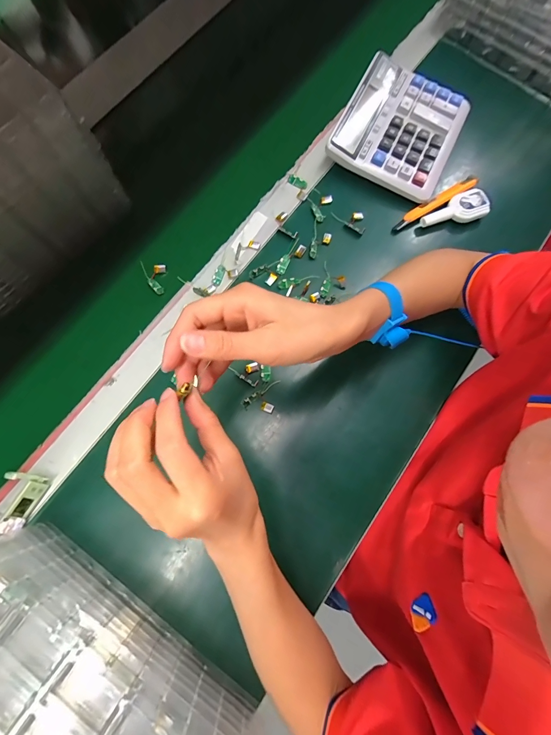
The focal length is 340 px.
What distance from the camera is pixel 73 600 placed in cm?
29.8

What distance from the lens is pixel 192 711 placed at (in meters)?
0.269

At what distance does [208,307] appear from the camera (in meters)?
0.236

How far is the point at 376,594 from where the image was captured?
1.228ft

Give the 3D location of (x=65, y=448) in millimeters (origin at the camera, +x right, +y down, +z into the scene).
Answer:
(-241, 93, 386)

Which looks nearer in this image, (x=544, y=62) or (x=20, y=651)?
(x=20, y=651)

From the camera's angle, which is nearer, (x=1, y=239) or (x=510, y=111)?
(x=1, y=239)

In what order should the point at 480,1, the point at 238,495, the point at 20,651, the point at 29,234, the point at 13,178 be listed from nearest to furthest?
the point at 238,495 → the point at 20,651 → the point at 13,178 → the point at 29,234 → the point at 480,1

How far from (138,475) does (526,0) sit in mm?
718

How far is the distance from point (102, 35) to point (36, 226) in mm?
1083

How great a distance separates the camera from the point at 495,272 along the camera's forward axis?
0.317 metres

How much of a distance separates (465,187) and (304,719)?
0.603 meters

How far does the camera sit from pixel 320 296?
0.425 metres

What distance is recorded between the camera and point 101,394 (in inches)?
15.86

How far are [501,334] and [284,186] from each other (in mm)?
344

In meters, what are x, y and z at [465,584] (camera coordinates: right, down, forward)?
(0.125, 0.142, 0.221)

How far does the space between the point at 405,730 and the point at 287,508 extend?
189 mm

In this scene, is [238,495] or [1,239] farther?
[1,239]

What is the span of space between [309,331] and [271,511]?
0.234 metres

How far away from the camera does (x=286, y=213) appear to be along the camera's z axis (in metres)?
0.453

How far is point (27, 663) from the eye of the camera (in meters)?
0.271

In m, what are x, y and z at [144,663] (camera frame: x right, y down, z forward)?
(-0.110, 0.247, 0.282)

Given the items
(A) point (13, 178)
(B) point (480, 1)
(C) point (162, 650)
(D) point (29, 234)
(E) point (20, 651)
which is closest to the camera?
(E) point (20, 651)
